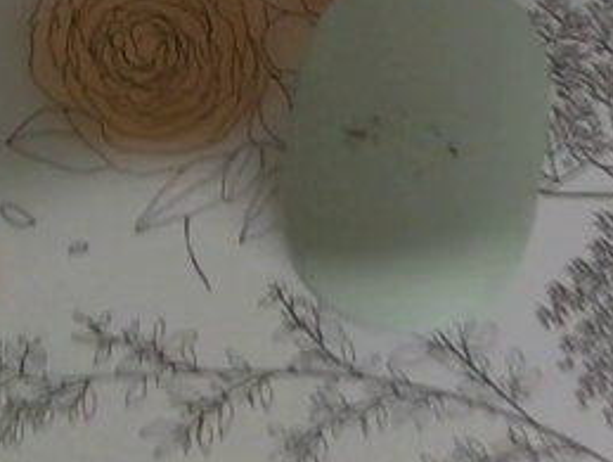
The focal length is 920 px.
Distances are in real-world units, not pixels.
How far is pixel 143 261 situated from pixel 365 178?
0.150 ft

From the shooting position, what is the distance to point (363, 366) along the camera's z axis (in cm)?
16.8

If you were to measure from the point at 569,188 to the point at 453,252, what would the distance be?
39 millimetres

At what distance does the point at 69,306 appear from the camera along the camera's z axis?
0.166 m

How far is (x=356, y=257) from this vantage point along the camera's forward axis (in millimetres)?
145

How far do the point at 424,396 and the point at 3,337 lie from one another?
7.3 centimetres

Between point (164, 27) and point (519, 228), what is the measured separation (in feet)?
0.233

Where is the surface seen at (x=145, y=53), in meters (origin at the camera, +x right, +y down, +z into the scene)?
(-0.027, -0.030, 0.169)

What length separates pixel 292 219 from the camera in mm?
150

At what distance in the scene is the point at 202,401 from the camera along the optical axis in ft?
0.545

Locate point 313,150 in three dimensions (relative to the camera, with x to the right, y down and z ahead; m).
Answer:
(0.002, -0.012, 0.146)

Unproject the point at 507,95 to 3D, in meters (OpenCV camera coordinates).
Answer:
(0.032, -0.021, 0.145)

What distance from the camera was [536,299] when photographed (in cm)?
17.0

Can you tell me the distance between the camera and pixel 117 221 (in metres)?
0.167

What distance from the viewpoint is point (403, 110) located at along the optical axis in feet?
0.469

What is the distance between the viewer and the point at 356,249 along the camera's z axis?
0.145 meters
